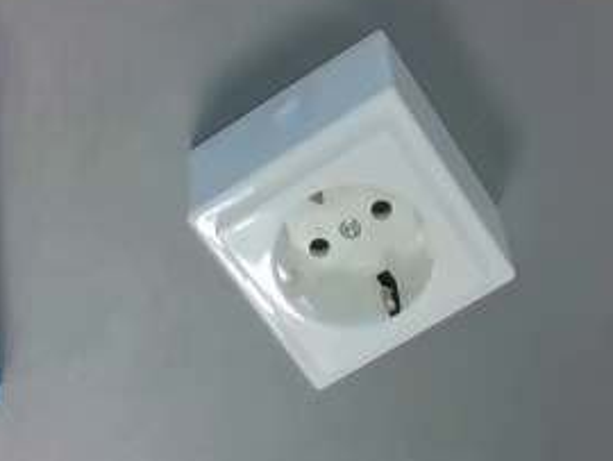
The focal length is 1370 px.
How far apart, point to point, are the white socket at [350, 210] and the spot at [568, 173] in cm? ~7.0 centimeters
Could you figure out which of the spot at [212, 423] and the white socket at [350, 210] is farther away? The spot at [212, 423] is further away.
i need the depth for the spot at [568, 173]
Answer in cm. Maybe 38.5 centimeters.
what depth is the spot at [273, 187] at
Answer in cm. 33.5 centimeters from the camera.
